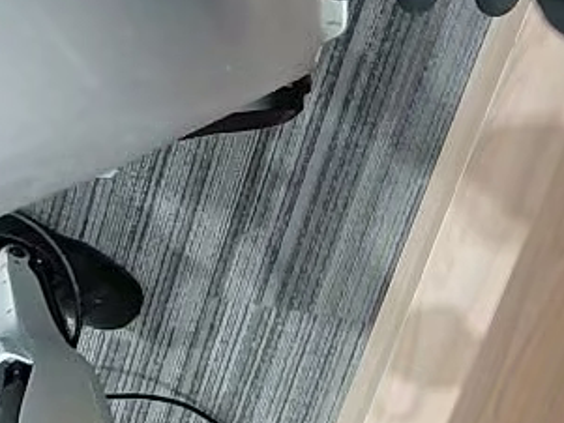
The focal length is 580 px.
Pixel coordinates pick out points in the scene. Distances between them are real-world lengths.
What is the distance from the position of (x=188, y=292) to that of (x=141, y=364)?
0.094 metres

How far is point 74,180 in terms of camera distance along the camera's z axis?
0.148 meters

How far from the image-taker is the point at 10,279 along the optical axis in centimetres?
53.6

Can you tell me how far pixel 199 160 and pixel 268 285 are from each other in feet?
0.531

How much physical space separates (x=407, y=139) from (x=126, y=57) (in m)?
0.521

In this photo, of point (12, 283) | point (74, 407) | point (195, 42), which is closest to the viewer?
point (195, 42)

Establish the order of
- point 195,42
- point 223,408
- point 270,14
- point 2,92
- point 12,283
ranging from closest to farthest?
point 2,92 < point 195,42 < point 270,14 < point 12,283 < point 223,408

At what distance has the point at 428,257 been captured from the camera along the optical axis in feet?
2.046

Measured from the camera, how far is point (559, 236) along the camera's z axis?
24.97 inches

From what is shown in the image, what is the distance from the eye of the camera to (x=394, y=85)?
60.5 centimetres

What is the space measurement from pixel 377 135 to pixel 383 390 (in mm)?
286

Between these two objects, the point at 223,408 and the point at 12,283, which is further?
the point at 223,408

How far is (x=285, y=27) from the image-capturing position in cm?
22.1

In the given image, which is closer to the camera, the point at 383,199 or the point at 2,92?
the point at 2,92

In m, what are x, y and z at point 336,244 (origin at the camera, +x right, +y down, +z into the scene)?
(0.062, 0.036, 0.665)

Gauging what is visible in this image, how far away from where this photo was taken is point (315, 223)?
2.145 feet

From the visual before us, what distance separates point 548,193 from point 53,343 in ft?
1.596

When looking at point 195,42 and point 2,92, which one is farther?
point 195,42

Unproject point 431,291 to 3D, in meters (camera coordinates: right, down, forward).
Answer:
(0.164, 0.087, 0.637)

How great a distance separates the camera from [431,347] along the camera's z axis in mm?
663

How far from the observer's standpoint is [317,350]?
28.05 inches

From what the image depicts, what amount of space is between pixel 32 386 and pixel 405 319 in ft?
1.196

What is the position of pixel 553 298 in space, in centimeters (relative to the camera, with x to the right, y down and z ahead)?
(31.7, 10.3, 66.2)
